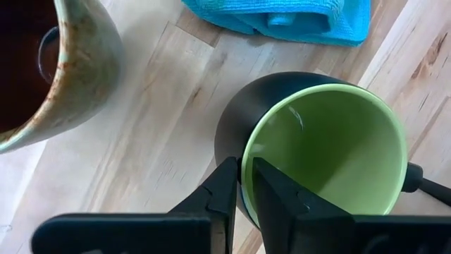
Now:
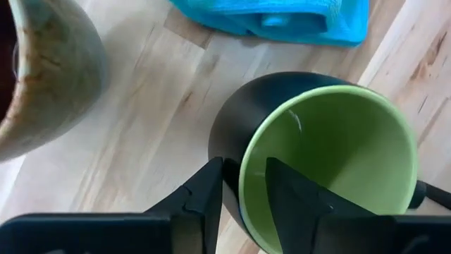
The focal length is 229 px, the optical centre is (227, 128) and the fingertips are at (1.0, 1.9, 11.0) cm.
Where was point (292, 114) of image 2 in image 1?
[292, 111]
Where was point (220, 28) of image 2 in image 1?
[228, 27]
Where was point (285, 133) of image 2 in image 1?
[286, 129]
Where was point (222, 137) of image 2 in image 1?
[227, 132]
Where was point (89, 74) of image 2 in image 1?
[110, 66]
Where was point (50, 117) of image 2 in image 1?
[79, 102]
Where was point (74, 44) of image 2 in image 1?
[100, 38]
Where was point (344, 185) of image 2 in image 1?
[340, 182]
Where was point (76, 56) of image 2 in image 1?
[102, 49]
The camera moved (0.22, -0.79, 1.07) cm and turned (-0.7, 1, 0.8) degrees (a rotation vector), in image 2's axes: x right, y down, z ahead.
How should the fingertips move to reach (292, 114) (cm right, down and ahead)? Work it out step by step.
Match in image 1: (292, 111)
Lens distortion: small
With the camera's turn undone = (292, 111) rotated by (0.7, -1, -0.8) degrees = (288, 107)
Parallax in y = 107 - 114 = -7 px, too small to triangulate
Depth by eye ≈ 17.4 cm
Right of the camera = (x - centre x) · depth / focal length = (292 - 227) · 17.4 / 229 = 4.9 cm
Down from the camera = (y - centre y) · depth / focal length = (114 - 128) · 17.4 / 229 = -1.1 cm
From the fingertips = (right, down, depth) - fingertips = (4.9, -1.1, 17.4) - (1.0, 1.9, 11.0) = (3.9, -3.0, 6.4) cm
If I closed now, would that point be between the fingertips? no
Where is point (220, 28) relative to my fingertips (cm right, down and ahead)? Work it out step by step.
Match in image 1: (228, 27)
Lens distortion: small
With the camera's turn undone = (228, 27) rotated by (0.7, -1, -0.8) degrees = (223, 24)
Parallax in y = 24 - 28 = -4 px, too small to triangulate
Depth by eye ≈ 17.3 cm
Right of the camera = (x - centre x) · depth / focal length = (220 - 227) · 17.3 / 229 = -0.5 cm
Down from the camera = (y - centre y) · depth / focal length = (28 - 128) · 17.3 / 229 = -7.6 cm
From the fingertips = (right, down, depth) - fingertips = (-0.5, -7.6, 17.3) - (1.0, 1.9, 11.0) = (-1.5, -9.5, 6.3) cm
If I closed now, would that point be between the fingertips? no
